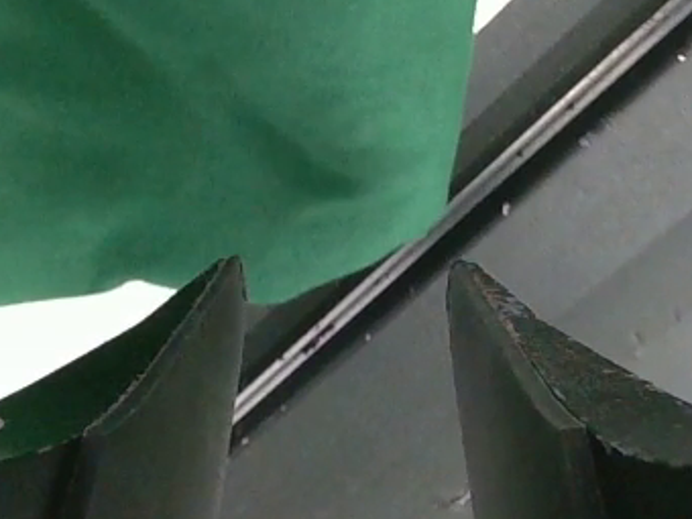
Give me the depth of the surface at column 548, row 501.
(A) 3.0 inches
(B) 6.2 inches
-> (A)
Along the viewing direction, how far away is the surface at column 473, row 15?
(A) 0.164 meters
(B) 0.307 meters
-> (A)
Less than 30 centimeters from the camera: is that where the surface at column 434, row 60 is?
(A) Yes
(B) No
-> (A)
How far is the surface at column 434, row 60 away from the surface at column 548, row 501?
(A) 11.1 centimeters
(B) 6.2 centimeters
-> (A)
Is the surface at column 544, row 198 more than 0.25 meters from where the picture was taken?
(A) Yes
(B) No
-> (B)
